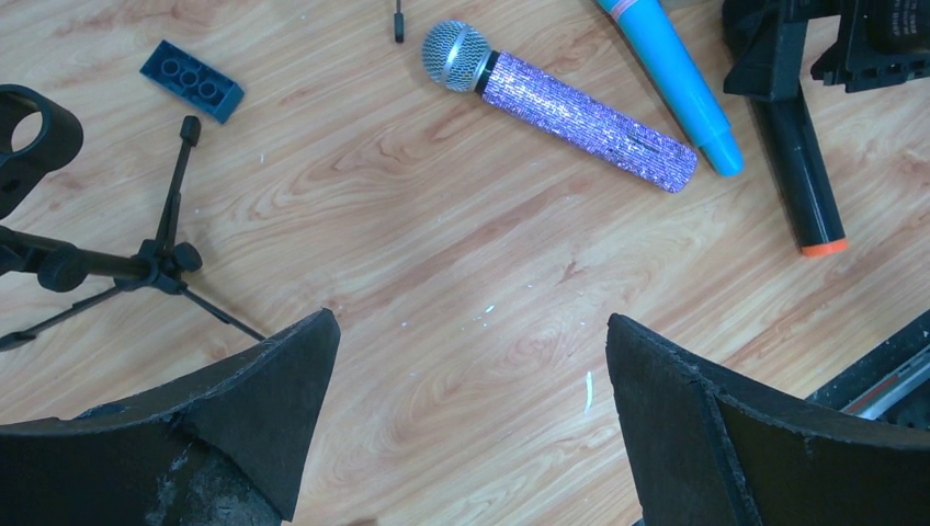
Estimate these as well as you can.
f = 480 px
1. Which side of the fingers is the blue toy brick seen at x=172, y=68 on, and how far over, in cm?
Left by 23.3 cm
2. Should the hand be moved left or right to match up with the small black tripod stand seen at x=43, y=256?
Left
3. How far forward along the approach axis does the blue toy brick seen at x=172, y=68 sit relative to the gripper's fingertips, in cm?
26.8 cm
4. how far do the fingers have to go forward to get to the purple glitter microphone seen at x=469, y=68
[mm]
267 mm
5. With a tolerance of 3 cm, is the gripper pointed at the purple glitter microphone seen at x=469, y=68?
No
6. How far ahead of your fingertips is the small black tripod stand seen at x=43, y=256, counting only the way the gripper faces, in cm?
5.8 cm
